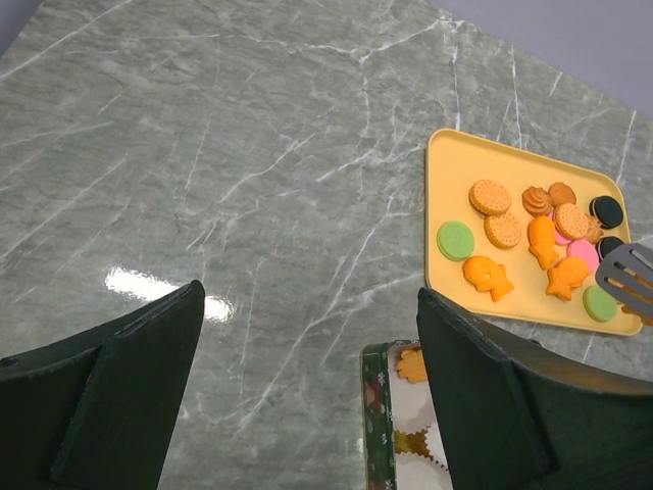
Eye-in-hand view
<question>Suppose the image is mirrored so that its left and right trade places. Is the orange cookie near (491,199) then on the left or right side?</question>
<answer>left</answer>
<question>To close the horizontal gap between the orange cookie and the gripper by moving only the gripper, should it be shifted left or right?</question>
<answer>right</answer>
